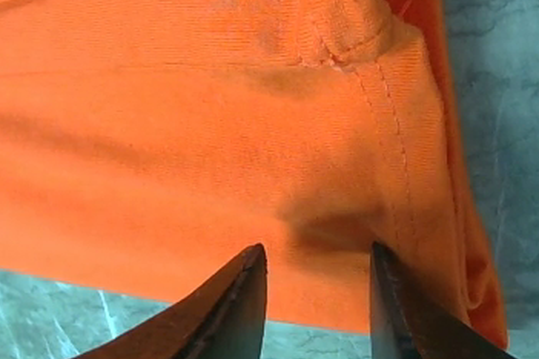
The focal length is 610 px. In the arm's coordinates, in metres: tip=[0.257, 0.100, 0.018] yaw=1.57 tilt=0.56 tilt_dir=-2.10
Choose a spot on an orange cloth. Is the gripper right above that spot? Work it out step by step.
Orange cloth: at (138, 49)
Going straight down, the gripper lands at: (328, 246)
Offset right in the picture ≈ -0.046 m
Offset up in the picture ≈ 0.046 m
Picture right, in the arm's axes = (cos(yaw), sin(yaw)) = (cos(1.57), sin(1.57)) = (0.001, 1.000)
Picture up, in the arm's axes = (-sin(yaw), cos(yaw)) = (-1.000, 0.001)
Move = offset right * picture right + offset up * picture up = -0.046 * (0.001, 1.000) + 0.046 * (-1.000, 0.001) = (-0.046, -0.046) m
Target = tip + move = (0.257, 0.100) + (-0.046, -0.046) = (0.211, 0.054) m
Distance to move = sqrt((-0.046)^2 + (-0.046)^2) = 0.065 m
Lined up (within 0.02 m)? 0.065 >= 0.02, so no
